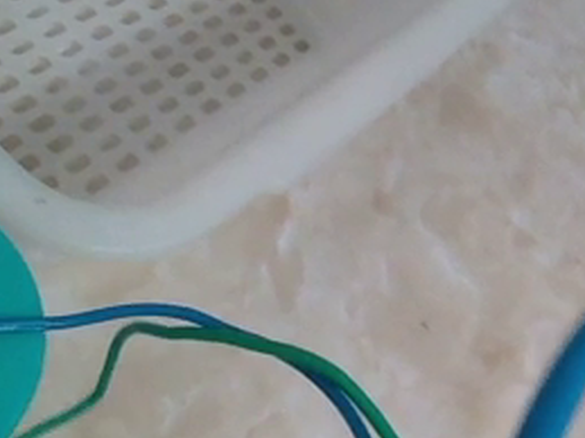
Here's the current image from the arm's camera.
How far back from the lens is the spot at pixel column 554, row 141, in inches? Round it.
I'd say 18 inches.
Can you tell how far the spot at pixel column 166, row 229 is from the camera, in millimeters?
210 millimeters.
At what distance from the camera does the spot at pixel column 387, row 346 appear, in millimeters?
Approximately 354 millimeters.
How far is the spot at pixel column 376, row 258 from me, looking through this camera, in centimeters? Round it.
The spot at pixel column 376, row 258 sits about 37 centimeters away.
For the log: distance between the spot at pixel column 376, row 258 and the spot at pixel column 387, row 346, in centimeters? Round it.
That's roughly 4 centimeters.
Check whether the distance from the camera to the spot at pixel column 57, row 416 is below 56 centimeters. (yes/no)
Yes.
